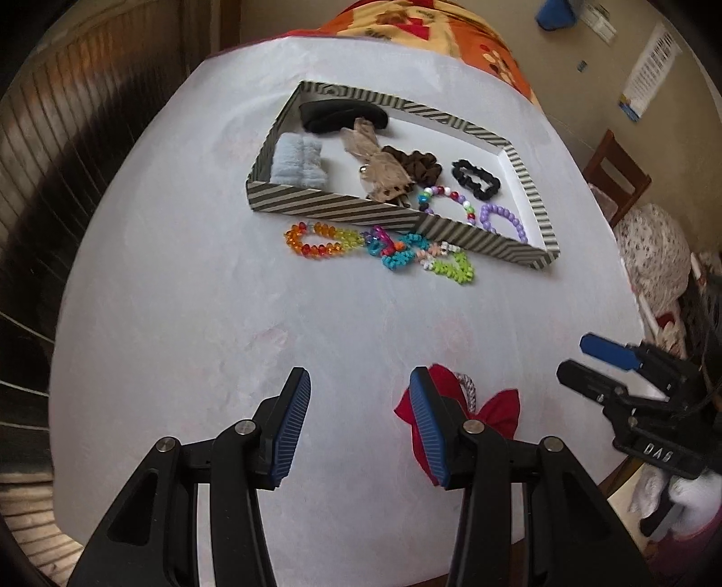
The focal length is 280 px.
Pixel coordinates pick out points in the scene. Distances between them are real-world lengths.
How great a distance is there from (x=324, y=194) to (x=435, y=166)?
0.15 metres

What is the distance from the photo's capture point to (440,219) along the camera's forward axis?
0.22 m

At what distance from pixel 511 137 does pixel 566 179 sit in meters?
0.16

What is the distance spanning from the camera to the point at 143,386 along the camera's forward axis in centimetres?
14.9

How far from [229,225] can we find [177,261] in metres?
0.05

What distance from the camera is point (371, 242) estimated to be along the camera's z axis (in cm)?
23.0

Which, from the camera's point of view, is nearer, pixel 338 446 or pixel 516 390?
pixel 338 446

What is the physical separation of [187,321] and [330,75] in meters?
0.39

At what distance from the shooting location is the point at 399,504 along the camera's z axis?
161mm

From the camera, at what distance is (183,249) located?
7.70 inches

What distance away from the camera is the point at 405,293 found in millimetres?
227

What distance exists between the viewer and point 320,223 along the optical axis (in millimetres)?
225

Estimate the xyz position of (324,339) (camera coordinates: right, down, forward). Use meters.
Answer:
(-0.026, 0.027, 0.197)

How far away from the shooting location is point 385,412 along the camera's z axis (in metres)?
0.19

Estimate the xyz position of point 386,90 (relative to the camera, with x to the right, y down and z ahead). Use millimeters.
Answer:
(39, -324, 333)

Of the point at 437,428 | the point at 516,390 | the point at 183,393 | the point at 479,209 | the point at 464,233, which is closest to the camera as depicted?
the point at 437,428

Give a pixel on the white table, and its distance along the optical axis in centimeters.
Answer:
(181,293), 18.2 centimeters

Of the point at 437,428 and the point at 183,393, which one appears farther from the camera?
the point at 183,393
